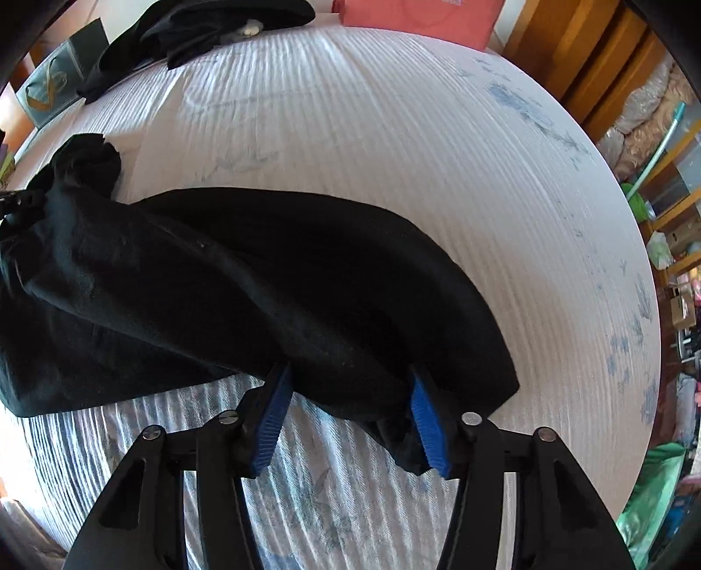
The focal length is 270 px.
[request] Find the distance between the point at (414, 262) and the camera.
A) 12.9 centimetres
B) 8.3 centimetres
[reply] A)
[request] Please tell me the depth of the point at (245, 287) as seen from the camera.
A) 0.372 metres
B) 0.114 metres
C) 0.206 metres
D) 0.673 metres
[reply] B)
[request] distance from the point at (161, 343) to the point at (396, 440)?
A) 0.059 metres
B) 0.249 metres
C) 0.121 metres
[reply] C)
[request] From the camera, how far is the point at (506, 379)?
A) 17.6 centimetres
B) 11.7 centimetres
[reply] B)
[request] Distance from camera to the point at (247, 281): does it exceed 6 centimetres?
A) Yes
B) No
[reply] A)
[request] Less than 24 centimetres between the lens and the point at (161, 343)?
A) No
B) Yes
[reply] B)
